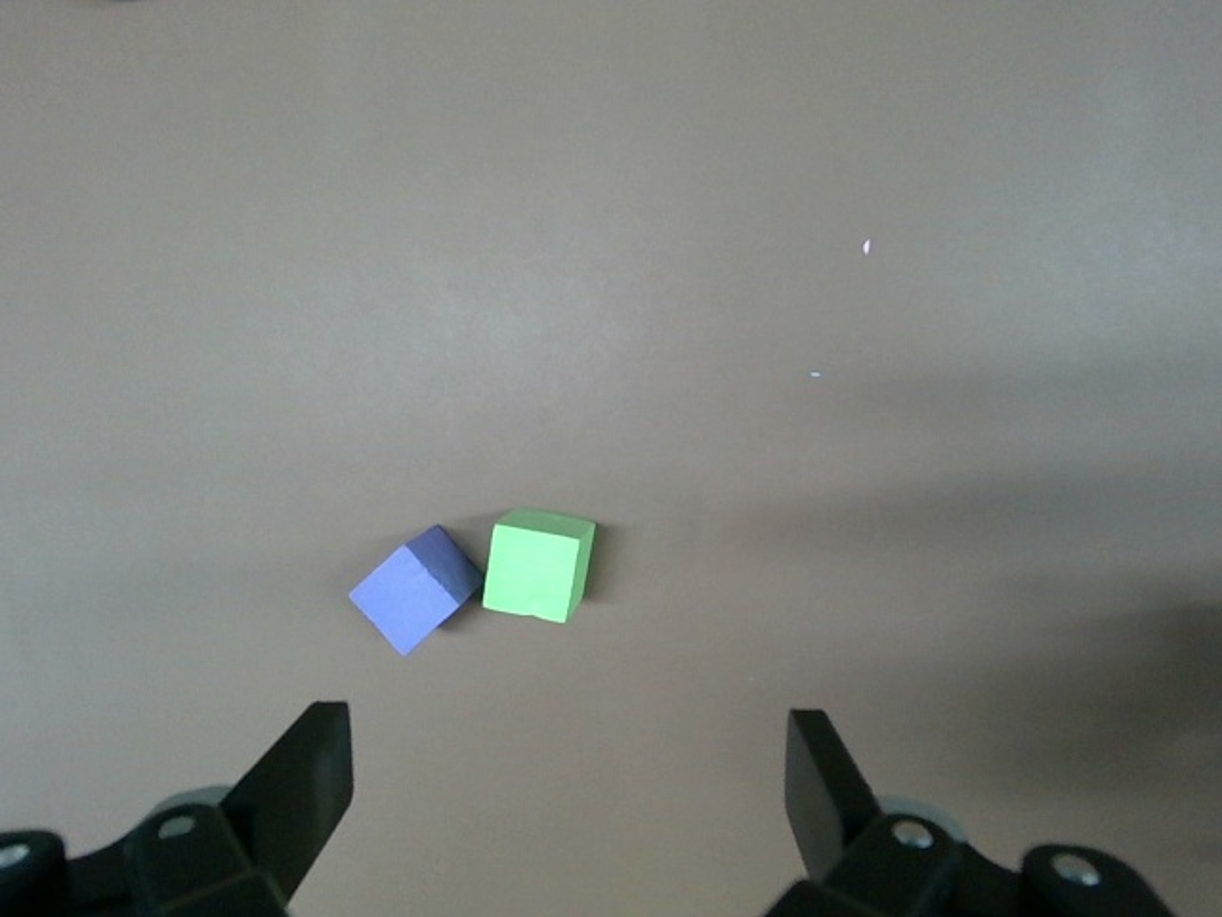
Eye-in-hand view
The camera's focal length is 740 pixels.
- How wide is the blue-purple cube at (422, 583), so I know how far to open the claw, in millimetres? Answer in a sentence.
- The physical width of the blue-purple cube at (422, 583) comes out to 79 millimetres.
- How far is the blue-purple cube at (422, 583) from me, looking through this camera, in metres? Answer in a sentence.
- From where the picture was taken, the blue-purple cube at (422, 583) is about 0.515 metres away.
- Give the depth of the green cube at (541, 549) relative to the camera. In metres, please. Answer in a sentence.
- The green cube at (541, 549) has a depth from the camera of 0.499 metres.
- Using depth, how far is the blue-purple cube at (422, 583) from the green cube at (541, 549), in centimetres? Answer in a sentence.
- The green cube at (541, 549) lies at a distance from the blue-purple cube at (422, 583) of about 9.0 centimetres.
